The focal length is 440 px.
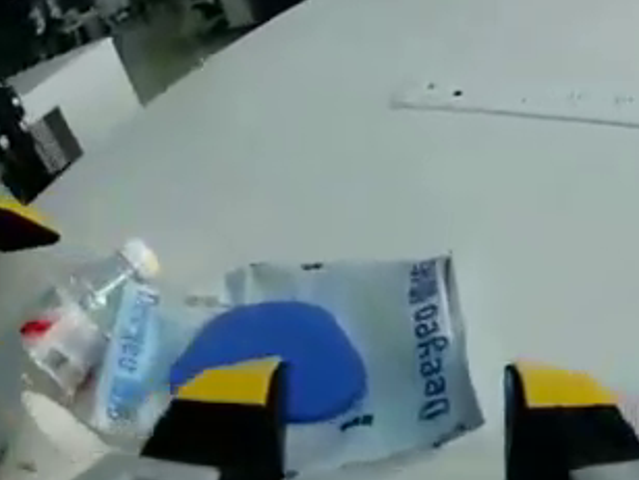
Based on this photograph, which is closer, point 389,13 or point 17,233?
point 17,233

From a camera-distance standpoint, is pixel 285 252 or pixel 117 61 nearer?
pixel 285 252

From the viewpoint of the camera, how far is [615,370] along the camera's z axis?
0.162 metres

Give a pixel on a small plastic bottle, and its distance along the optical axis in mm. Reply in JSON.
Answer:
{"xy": [96, 327], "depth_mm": 254}

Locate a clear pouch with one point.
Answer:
[407,368]

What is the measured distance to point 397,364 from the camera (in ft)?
0.654

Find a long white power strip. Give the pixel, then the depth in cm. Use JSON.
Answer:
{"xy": [557, 107], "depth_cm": 31.6}

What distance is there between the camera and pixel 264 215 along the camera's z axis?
33.5 centimetres

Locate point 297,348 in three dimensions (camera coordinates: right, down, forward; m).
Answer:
(-0.012, 0.057, 0.225)

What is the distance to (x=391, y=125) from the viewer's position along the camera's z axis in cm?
37.2

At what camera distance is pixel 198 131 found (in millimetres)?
499

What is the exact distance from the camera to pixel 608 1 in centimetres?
45.4

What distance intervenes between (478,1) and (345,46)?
0.771 feet

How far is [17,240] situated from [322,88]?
1.219 feet

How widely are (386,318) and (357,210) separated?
106 millimetres

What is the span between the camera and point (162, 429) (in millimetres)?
85

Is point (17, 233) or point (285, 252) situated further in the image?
point (285, 252)

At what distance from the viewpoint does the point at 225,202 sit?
0.367 meters

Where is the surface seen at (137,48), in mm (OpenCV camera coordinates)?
(-2150, -2061, 4325)

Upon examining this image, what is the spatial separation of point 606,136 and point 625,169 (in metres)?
0.044
